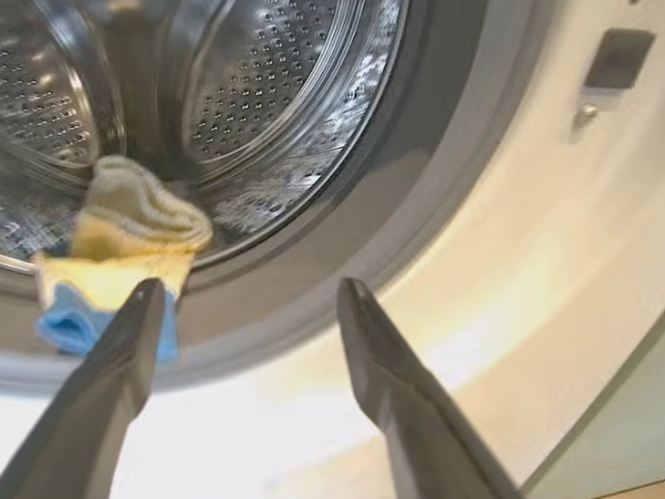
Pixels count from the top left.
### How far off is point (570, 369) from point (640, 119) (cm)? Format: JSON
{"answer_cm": 15.1}

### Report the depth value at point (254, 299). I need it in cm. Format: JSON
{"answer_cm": 23.2}

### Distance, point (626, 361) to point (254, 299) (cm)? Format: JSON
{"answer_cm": 23.3}

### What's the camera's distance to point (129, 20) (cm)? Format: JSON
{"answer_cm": 39.9}

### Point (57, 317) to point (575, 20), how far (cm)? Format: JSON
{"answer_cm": 24.2}

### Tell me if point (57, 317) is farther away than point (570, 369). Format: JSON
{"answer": false}

